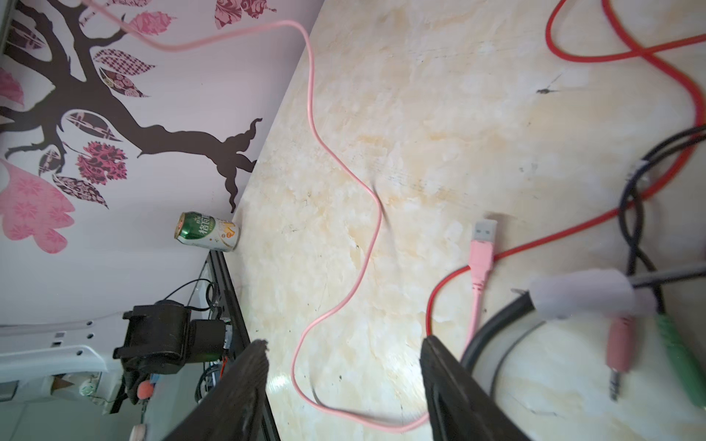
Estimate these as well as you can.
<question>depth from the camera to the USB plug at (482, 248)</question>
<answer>~180 millimetres</answer>
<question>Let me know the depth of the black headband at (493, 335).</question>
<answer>~135 millimetres</answer>
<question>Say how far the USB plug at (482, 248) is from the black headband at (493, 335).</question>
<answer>~62 millimetres</answer>
